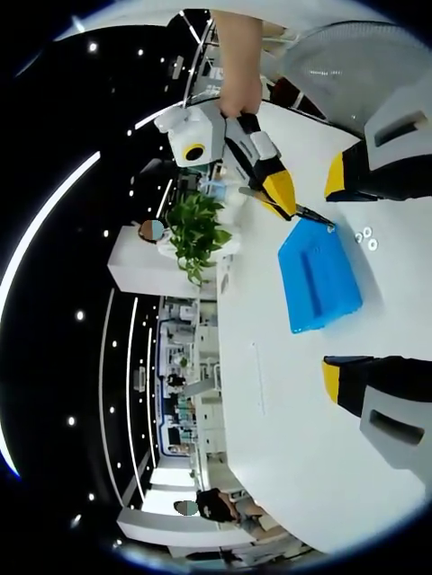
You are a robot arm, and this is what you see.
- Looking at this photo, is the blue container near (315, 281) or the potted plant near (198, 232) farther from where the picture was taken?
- The potted plant
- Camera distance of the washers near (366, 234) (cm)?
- 21.4 centimetres
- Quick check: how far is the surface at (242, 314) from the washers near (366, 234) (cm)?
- 57.7 centimetres
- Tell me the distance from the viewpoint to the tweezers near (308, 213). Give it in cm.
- 19.4 centimetres
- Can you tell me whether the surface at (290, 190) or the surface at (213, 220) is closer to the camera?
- The surface at (290, 190)
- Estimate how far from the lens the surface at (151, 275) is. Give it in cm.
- 295.2 centimetres
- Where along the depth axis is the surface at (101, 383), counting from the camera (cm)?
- 252.3 centimetres
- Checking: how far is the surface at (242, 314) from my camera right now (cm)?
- 73.1 centimetres
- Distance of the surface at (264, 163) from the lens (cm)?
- 16.8 centimetres
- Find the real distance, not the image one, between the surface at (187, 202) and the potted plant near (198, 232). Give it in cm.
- 14.6 centimetres
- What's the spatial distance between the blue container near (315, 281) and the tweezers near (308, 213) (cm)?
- 16.5 centimetres
